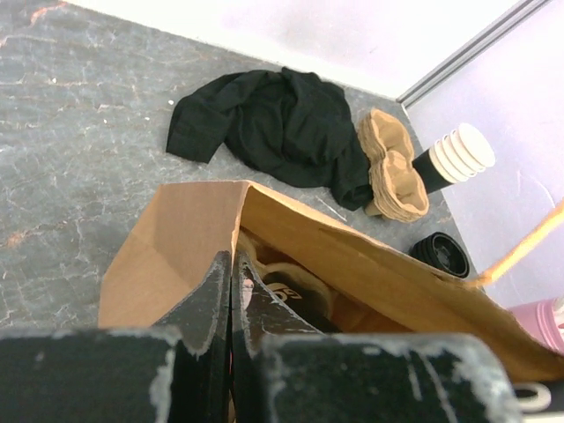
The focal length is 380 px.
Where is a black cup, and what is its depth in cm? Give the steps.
Pixel: (437, 250)
Opposite edges: (420, 241), (468, 264)
Apparent size = √((468 − 420)² + (264 − 241)²) = 53 px
Physical size ≈ 9.5 cm
Distance = focal length × physical size / apparent size = 380 × 9.5 / 53 = 68.1 cm
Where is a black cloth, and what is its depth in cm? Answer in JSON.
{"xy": [276, 114], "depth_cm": 58.0}
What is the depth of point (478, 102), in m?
0.838
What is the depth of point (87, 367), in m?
0.031
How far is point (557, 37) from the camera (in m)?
0.722
